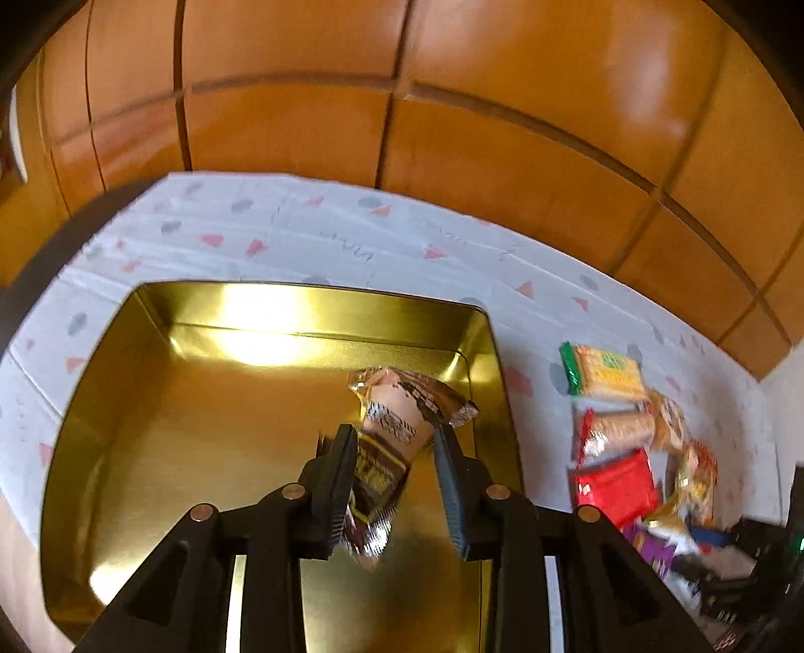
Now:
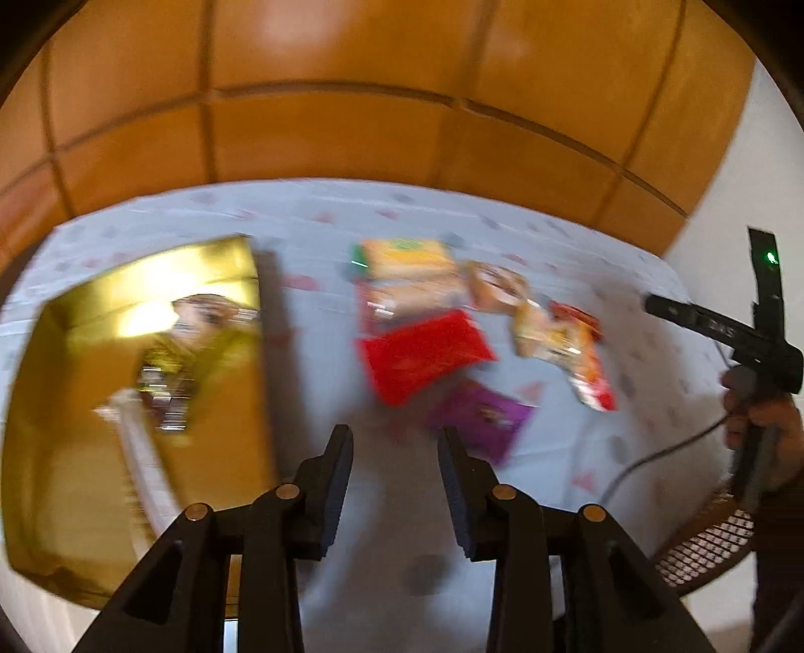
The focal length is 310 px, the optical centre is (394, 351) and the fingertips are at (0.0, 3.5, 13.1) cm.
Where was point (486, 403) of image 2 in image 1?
[656, 556]
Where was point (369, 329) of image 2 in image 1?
[580, 461]
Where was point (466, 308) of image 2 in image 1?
[647, 446]
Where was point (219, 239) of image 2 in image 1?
[450, 303]
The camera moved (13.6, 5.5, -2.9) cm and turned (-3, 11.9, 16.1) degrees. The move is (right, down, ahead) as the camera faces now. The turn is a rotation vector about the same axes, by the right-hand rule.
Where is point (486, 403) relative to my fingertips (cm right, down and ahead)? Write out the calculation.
In image 1: (656, 556)
Lens distortion: too large to triangulate
Depth: about 20.4 cm
Right of the camera: about 6.2 cm
Down from the camera: about 3.6 cm
From the fingertips = (right, down, depth) - fingertips = (6.2, 3.6, 20.4) - (0.0, 3.5, 13.1) = (6.2, 0.1, 7.3) cm
Between the fingers? no
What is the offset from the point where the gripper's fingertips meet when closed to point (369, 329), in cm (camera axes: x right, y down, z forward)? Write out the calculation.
In image 1: (580, 461)
Lens distortion: too large to triangulate
Depth: about 24.8 cm
Right of the camera = (x - centre x) * depth / focal length = (369 - 394) * 24.8 / 310 = -2.0 cm
Down from the camera = (y - centre y) * depth / focal length = (329 - 351) * 24.8 / 310 = -1.8 cm
From the fingertips = (right, down, depth) - fingertips = (-2.0, -1.8, 24.8) - (0.0, 3.5, 13.1) = (-2.0, -5.3, 11.7) cm
Between the fingers? no
